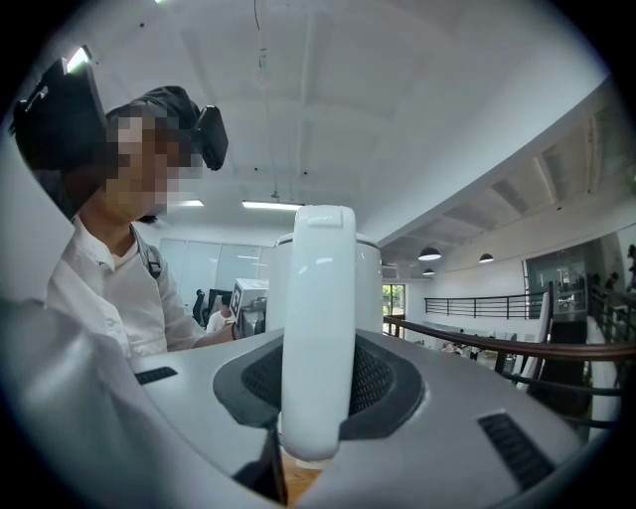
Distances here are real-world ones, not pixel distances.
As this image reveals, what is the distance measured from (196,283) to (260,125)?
393.6 cm

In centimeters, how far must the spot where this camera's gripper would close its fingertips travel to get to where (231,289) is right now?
411.9

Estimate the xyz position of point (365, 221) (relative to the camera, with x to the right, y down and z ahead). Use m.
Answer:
(0.972, -0.681, 3.022)

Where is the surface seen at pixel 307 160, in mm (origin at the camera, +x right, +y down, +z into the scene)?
(-218, -1877, 2746)

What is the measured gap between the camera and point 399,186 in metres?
1.841

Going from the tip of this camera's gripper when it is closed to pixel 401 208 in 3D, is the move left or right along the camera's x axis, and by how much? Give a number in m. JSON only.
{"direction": "right", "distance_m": 1.108}

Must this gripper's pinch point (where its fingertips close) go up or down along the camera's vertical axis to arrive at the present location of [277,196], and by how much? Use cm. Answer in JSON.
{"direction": "up", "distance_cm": 104.6}

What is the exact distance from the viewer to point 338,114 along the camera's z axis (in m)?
1.828

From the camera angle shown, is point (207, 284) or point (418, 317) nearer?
point (207, 284)

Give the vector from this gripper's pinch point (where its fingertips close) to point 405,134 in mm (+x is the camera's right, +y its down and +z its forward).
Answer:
(1227, -1717, 1496)

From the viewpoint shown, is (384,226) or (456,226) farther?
(456,226)

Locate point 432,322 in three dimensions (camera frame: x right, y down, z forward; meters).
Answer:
(5.733, 3.446, 6.122)

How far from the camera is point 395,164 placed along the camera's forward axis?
1948 millimetres

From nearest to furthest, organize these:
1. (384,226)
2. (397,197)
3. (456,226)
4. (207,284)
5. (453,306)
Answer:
(397,197)
(384,226)
(207,284)
(456,226)
(453,306)

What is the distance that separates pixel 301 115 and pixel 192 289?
4.574 metres

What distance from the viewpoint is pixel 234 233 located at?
3.884 meters

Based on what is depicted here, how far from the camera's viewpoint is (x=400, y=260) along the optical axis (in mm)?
5987

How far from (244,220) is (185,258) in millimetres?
2052

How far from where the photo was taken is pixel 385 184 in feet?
7.367

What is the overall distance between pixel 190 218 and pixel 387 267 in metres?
7.362

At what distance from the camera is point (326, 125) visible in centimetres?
202.8

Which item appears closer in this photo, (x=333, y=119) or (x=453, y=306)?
(x=333, y=119)

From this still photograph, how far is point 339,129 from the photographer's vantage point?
6.801ft

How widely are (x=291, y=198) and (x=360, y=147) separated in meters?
2.152

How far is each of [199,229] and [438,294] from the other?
9.548m

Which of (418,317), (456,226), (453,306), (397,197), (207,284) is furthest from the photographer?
(418,317)

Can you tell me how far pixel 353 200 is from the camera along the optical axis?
12.404 ft
